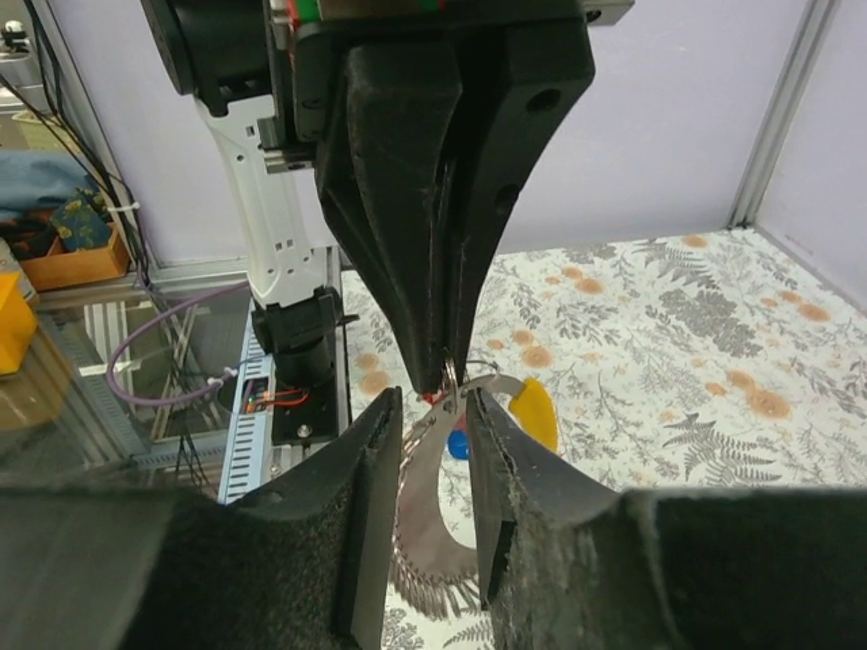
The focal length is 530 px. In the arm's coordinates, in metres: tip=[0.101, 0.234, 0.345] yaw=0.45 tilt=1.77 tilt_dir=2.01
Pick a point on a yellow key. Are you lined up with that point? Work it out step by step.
Yellow key: pixel (531, 406)
Spot straight below the gripper: (435, 397)
Gap right in the picture ≈ 0.038 m
Gap up in the picture ≈ 0.048 m
Picture right, in the arm's axes = (cos(yaw), sin(yaw)) = (cos(0.45), sin(0.45)) = (0.900, 0.435)
Picture up, in the arm's axes = (-sin(yaw), cos(yaw)) = (-0.435, 0.900)
Move = gap right · picture right + gap up · picture up = 0.038 · (0.900, 0.435) + 0.048 · (-0.435, 0.900) = (0.013, 0.060) m
New position = tip + move = (0.101, 0.234) + (0.013, 0.060) = (0.114, 0.294) m
Length of the move = √(0.013² + 0.060²) = 0.061 m
Lined up (within 0.02 m)? 0.061 ≥ 0.02, so no
